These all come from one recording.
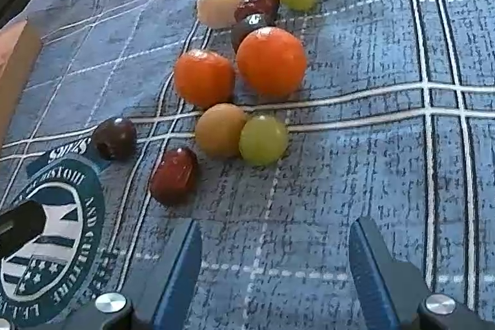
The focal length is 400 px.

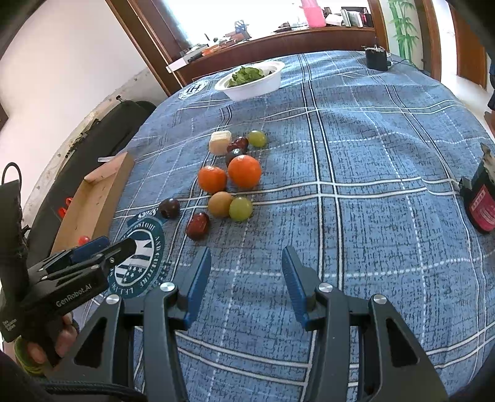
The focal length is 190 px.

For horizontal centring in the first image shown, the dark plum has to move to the right.
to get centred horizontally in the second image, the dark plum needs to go right.
